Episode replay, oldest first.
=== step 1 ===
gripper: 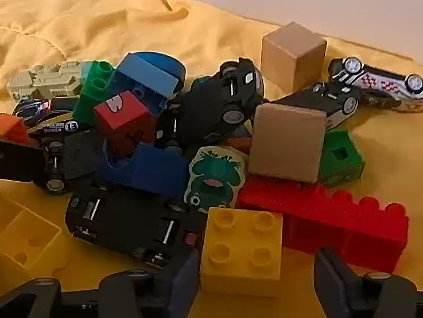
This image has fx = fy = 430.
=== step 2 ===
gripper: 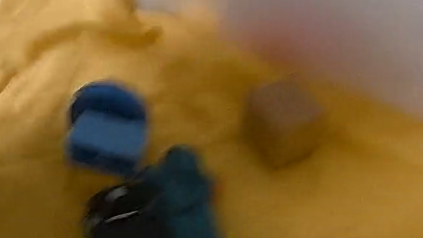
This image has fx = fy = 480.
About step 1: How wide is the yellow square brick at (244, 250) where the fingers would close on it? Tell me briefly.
31mm

